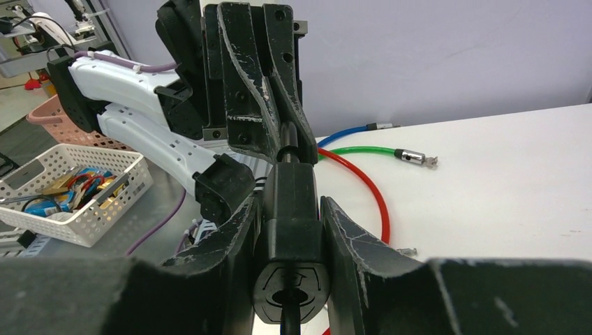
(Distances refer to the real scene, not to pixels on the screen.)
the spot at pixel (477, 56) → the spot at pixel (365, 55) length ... 236 millimeters
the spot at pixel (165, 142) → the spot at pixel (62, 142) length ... 524 millimeters
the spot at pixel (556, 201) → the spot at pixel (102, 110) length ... 720 millimeters
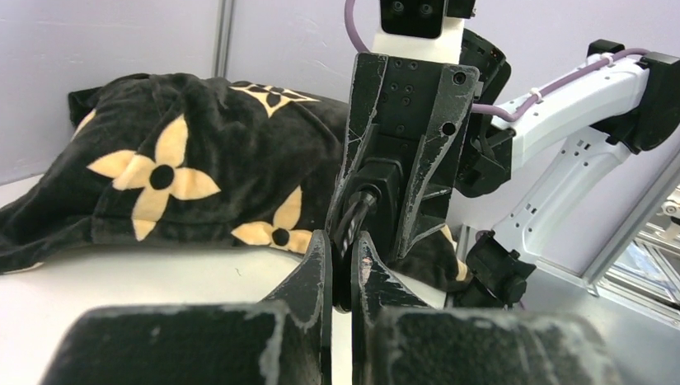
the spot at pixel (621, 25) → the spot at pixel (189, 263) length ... 848 millimeters
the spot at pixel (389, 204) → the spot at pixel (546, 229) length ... 402 millimeters
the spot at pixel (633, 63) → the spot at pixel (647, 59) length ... 12 millimeters
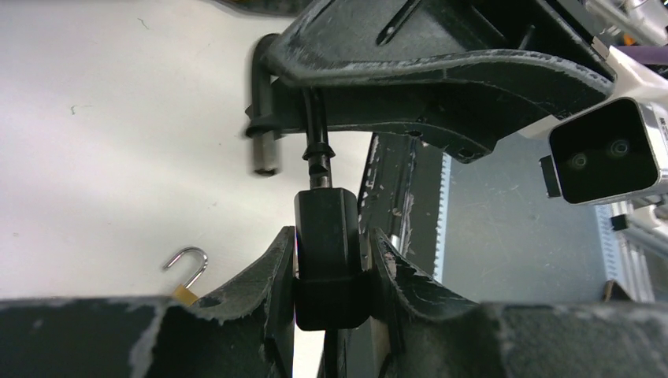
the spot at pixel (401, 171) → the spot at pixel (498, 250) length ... 182 millimeters
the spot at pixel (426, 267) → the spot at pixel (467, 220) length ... 110 millimeters
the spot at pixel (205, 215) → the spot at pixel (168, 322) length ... 320 millimeters
